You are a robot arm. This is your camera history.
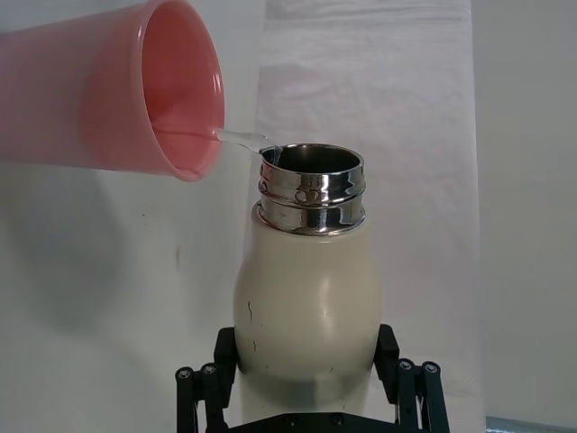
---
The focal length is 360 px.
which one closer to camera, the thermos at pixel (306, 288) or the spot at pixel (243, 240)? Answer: Comparing the thermos at pixel (306, 288) with the spot at pixel (243, 240), the nearer to the camera is the thermos at pixel (306, 288).
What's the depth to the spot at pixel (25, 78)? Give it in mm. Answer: From where the picture was taken, the spot at pixel (25, 78) is about 120 mm away.
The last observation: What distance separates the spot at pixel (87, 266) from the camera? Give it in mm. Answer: The camera sees the spot at pixel (87, 266) at a depth of 197 mm.
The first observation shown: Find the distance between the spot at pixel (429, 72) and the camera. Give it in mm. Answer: Measured from the camera, the spot at pixel (429, 72) is 525 mm away.
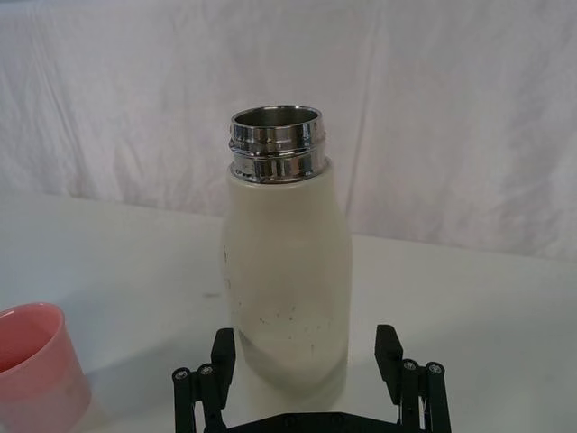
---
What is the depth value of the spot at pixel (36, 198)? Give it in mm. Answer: The distance between the lens and the spot at pixel (36, 198) is 653 mm.
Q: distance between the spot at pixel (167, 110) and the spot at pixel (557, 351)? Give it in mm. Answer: Between the spot at pixel (167, 110) and the spot at pixel (557, 351), the distance is 574 mm.
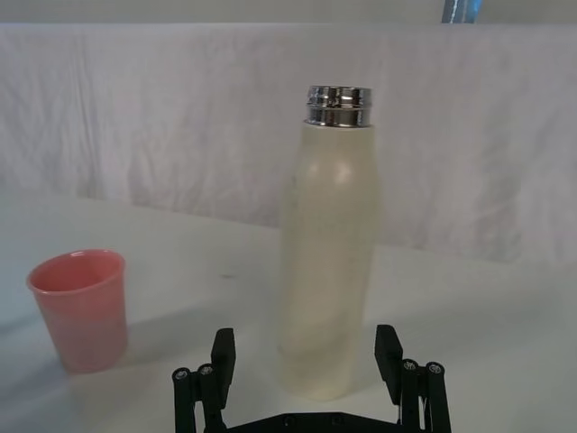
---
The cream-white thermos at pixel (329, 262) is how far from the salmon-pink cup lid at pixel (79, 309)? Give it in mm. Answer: The distance separating the salmon-pink cup lid at pixel (79, 309) and the cream-white thermos at pixel (329, 262) is roughly 188 mm.
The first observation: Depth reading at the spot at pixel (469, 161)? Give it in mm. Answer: Along the camera's viewing axis, the spot at pixel (469, 161) is 492 mm out.
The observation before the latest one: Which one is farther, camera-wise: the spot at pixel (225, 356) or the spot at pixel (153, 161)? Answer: In terms of distance to the camera, between the spot at pixel (225, 356) and the spot at pixel (153, 161) the larger belongs to the spot at pixel (153, 161).
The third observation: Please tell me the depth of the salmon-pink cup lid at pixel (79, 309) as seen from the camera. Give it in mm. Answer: Seen from the camera, the salmon-pink cup lid at pixel (79, 309) lies at a depth of 260 mm.
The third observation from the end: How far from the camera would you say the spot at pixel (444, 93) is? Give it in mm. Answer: The spot at pixel (444, 93) sits 515 mm from the camera.
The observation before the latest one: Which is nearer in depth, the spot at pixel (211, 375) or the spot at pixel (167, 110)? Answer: Depth-wise, of the spot at pixel (211, 375) and the spot at pixel (167, 110), the nearer is the spot at pixel (211, 375).
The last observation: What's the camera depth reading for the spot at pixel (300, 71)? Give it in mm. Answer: The depth of the spot at pixel (300, 71) is 543 mm.
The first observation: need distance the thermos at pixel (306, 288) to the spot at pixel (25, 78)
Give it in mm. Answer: Measured in 3D, the distance from the thermos at pixel (306, 288) to the spot at pixel (25, 78) is 123 mm.
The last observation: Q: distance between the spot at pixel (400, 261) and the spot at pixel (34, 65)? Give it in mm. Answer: Going straight from the spot at pixel (400, 261) to the spot at pixel (34, 65) covers 766 mm.
